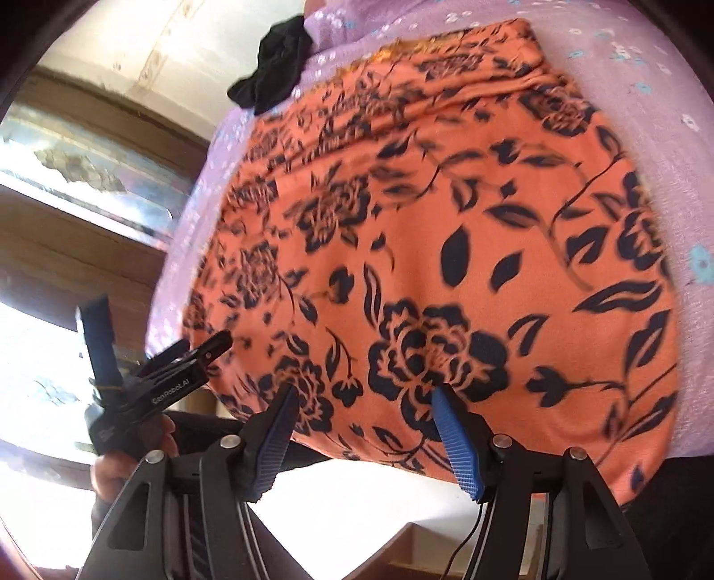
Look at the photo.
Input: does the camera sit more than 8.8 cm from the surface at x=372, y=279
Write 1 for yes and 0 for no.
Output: 1
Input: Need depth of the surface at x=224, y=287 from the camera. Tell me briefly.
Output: Roughly 28.8 cm.
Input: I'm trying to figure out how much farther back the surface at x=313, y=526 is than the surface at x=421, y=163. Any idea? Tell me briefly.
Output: That's about 45.8 cm.
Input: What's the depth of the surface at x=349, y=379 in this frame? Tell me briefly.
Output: Close to 16.1 cm.
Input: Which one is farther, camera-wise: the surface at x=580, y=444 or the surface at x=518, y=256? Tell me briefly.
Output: The surface at x=518, y=256.
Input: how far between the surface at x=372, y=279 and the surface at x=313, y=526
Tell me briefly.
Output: Looks like 81.8 cm.
